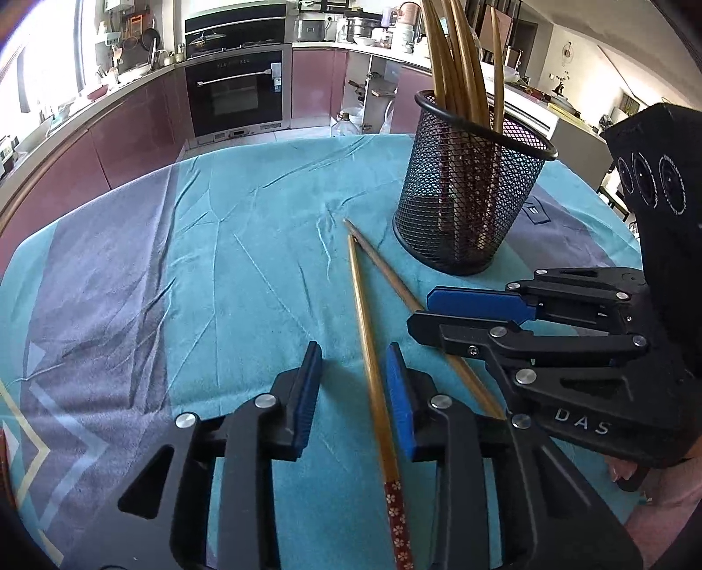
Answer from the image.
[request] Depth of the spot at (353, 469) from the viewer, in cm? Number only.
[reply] 8.5
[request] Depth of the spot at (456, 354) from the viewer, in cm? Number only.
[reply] 9.9
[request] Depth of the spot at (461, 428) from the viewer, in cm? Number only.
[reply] 6.0
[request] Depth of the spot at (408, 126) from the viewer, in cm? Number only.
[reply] 101.3
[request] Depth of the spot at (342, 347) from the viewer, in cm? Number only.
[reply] 11.7
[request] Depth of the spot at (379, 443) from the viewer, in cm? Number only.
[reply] 9.2
